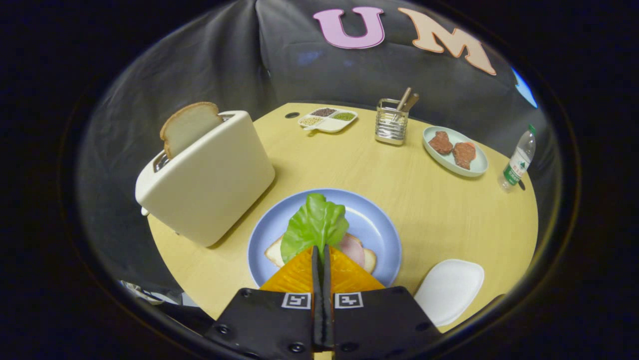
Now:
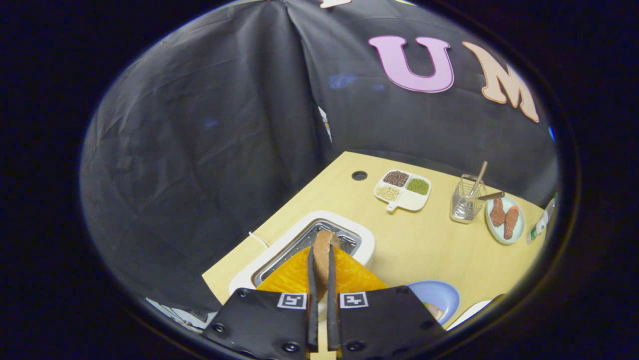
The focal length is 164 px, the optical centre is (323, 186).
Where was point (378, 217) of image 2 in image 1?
[297, 140]
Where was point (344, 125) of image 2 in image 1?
[287, 81]
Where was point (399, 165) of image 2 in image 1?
[331, 106]
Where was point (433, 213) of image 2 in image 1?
[356, 135]
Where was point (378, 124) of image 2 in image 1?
[315, 76]
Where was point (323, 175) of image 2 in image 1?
[260, 120]
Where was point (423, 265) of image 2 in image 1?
[336, 177]
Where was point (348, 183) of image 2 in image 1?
[279, 121]
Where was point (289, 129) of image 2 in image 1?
[238, 89]
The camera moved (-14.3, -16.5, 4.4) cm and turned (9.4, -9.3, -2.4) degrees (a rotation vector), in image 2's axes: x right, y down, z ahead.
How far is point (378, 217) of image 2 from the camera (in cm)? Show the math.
Match in image 1: (297, 140)
Lens distortion: too large to triangulate
Estimated depth ≈ 40.5 cm
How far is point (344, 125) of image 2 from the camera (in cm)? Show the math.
Match in image 1: (287, 81)
Lens distortion: too large to triangulate
Estimated depth ≈ 71.0 cm
